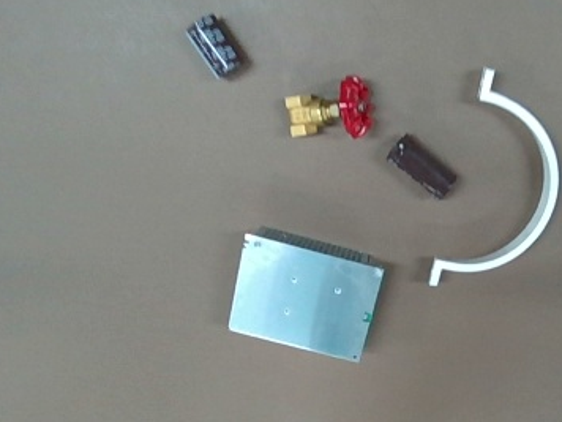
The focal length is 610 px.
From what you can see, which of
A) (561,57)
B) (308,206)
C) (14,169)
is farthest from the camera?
(14,169)

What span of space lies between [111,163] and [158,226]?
73 millimetres

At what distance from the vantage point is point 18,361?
0.684m

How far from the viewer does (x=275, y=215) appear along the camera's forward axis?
23.51 inches

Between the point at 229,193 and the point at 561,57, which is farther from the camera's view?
the point at 229,193

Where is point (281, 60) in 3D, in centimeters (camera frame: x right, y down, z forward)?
(0.3, -13.2, 56.6)

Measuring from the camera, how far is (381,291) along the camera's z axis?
592 millimetres

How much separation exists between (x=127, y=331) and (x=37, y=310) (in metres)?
0.095

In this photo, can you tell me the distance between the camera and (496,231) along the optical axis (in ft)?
1.832

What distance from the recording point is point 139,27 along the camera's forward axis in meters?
0.584

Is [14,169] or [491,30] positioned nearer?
[491,30]

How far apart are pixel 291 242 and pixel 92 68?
23.8 centimetres

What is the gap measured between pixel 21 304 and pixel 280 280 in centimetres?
28.5

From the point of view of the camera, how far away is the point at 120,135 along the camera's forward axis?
609mm

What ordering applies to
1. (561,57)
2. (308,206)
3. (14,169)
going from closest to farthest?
(561,57), (308,206), (14,169)

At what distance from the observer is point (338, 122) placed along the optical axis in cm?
56.7

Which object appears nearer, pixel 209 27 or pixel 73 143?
pixel 209 27

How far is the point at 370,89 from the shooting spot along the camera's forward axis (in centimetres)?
55.5

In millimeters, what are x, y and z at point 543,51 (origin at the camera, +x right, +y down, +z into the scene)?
(227, -139, 519)

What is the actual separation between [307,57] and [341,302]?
22.1cm

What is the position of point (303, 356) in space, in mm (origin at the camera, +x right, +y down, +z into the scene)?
(24, 149, 622)

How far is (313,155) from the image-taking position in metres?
0.578

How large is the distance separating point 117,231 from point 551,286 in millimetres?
428
